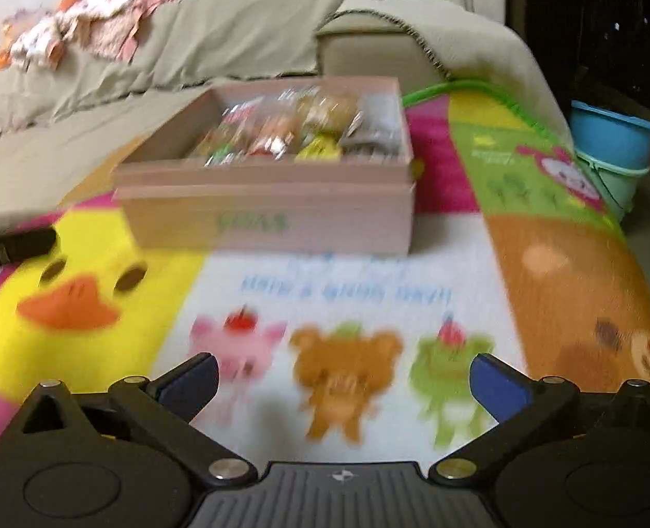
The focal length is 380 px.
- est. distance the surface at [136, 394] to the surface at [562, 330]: 20 cm
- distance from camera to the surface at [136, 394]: 8 cm
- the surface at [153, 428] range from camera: 7 cm
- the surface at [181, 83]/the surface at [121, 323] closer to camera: the surface at [121, 323]
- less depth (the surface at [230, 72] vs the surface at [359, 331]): the surface at [359, 331]
